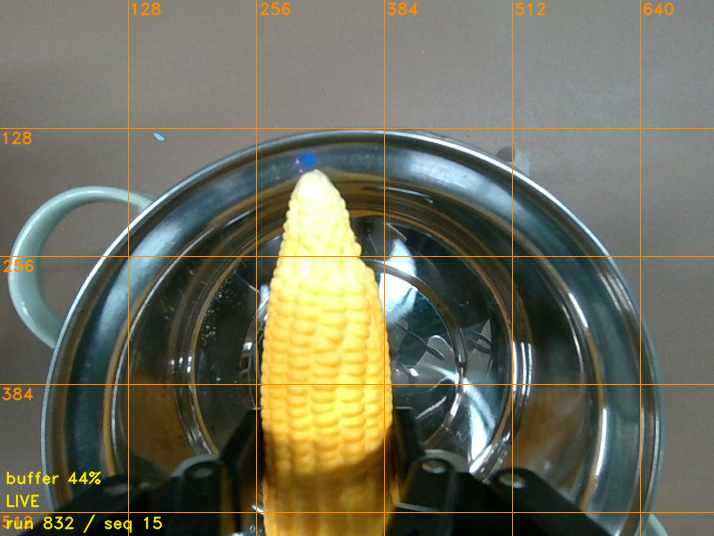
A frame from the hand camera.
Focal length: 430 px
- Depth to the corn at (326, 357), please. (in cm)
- about 13.5 centimeters
